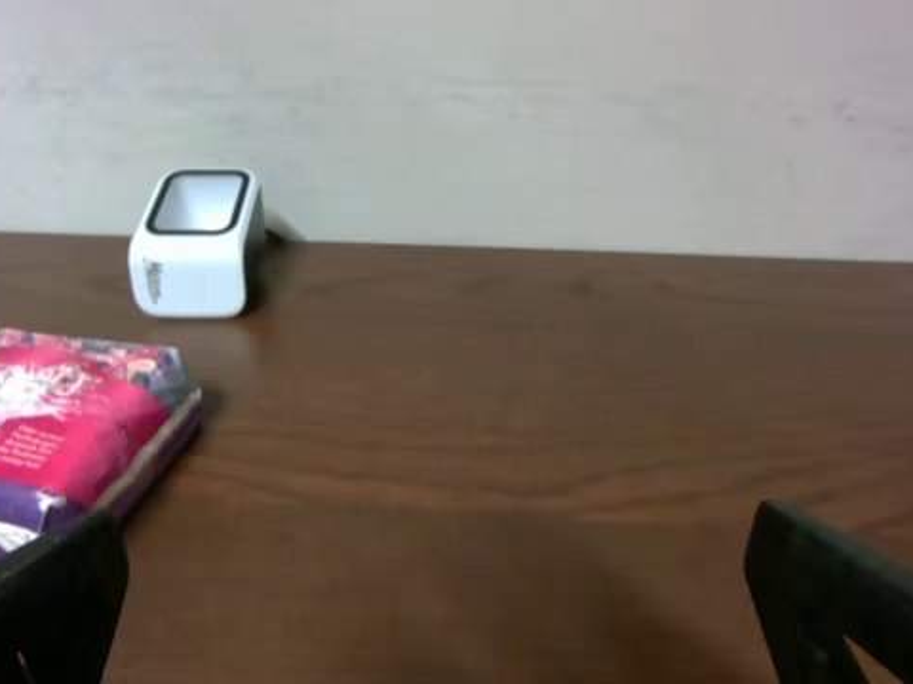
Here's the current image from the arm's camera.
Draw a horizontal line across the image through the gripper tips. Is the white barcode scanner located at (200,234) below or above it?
Above.
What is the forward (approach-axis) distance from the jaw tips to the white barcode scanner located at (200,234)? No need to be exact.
38cm.
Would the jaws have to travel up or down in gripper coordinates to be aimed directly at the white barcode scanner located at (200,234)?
Down.
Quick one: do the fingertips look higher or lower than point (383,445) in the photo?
Lower.
